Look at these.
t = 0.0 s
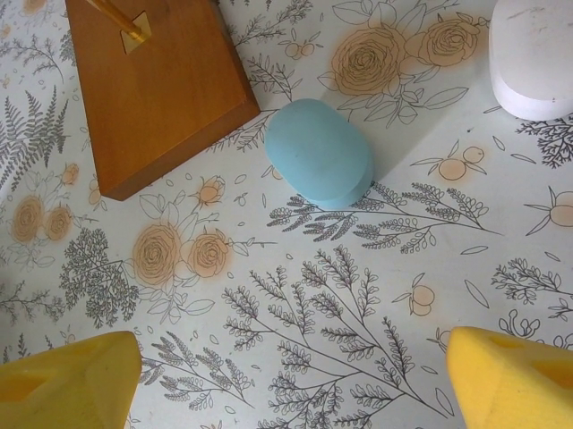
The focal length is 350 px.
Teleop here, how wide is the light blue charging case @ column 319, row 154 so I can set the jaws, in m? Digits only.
0.040
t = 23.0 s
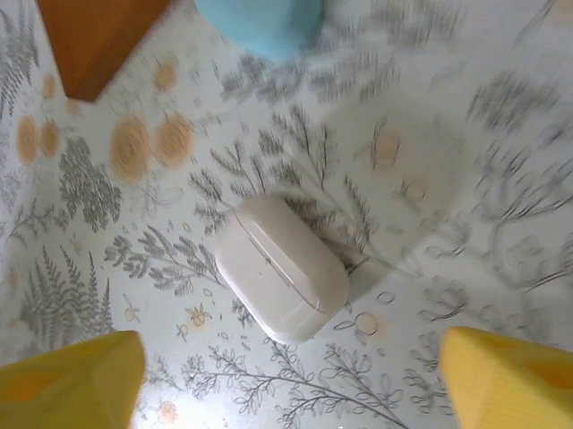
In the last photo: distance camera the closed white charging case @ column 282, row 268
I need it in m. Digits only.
0.131
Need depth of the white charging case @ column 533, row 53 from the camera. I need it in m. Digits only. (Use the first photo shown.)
0.135
